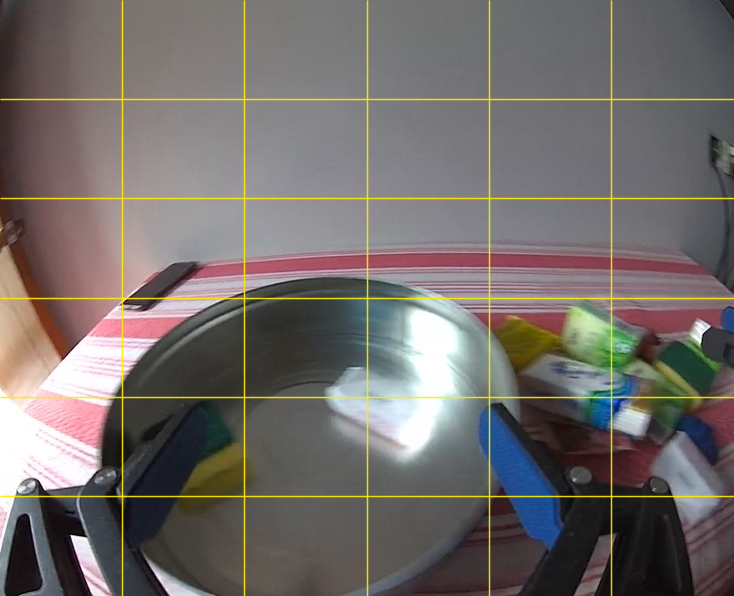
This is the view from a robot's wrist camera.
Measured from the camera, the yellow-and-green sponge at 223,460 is 7.1 in away.
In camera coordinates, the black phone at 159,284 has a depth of 18.5 in.
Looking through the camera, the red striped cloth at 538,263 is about 17.2 in away.
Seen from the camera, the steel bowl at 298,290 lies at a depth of 11.5 in.
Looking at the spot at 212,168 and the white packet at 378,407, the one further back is the spot at 212,168.
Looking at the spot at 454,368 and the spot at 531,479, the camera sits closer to the spot at 531,479.
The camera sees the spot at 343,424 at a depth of 8.8 in.
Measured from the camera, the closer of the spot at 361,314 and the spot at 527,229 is the spot at 361,314.
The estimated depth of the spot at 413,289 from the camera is 10.4 in.
